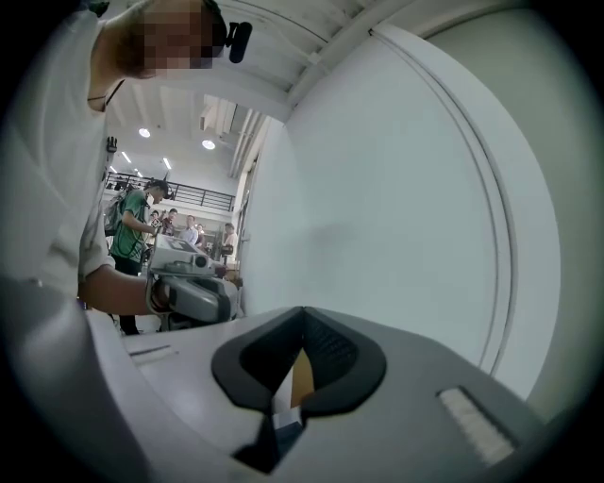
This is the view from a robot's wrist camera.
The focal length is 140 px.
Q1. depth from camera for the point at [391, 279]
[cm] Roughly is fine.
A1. 32

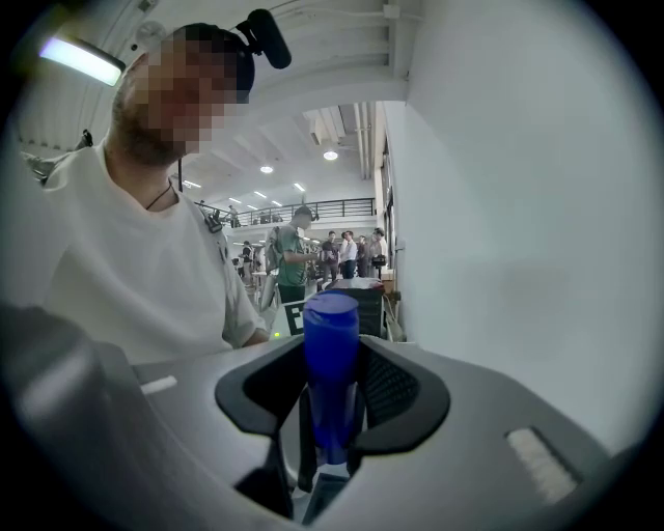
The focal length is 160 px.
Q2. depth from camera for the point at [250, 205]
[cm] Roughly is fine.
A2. 580

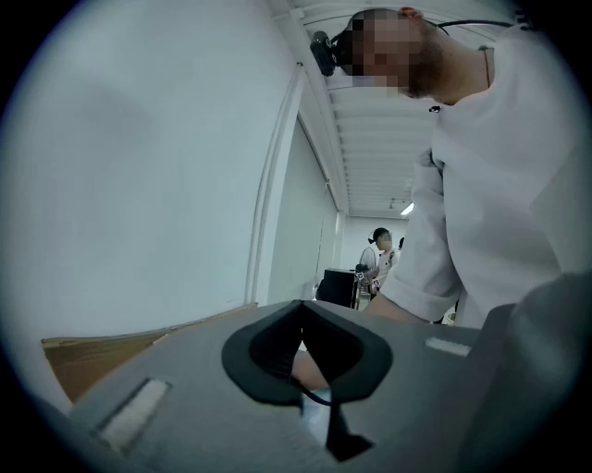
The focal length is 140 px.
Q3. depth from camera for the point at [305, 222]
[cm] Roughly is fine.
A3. 184

